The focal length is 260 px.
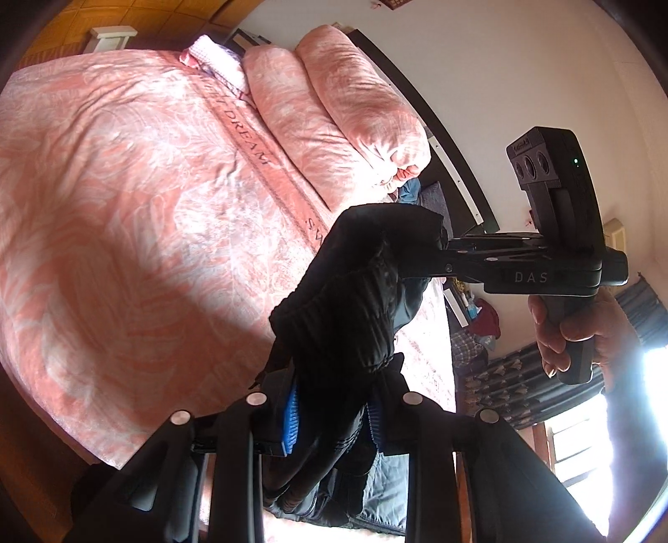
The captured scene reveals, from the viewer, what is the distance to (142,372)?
0.205m

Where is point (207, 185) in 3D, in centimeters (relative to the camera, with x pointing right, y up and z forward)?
(-22.2, 17.5, 39.2)

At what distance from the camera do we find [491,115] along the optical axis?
135.2 cm

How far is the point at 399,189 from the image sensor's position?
4.769ft

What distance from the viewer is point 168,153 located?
13.36 inches

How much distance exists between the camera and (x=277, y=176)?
0.582 meters

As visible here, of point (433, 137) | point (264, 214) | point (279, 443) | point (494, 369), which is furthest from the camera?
point (494, 369)

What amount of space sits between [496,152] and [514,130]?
0.271m

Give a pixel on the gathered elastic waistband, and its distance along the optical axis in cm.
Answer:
[347, 301], 10.4 cm

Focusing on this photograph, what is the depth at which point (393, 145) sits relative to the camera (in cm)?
64.2

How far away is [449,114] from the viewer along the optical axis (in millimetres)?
1450

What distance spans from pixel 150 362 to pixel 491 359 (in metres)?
3.113

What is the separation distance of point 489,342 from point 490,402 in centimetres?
66.2

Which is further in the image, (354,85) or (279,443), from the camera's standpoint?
(354,85)

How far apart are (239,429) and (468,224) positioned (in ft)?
7.174

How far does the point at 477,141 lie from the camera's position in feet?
4.934

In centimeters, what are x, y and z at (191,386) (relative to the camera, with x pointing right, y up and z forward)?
(-16.1, -11.8, 24.3)

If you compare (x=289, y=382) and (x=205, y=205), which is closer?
(x=289, y=382)
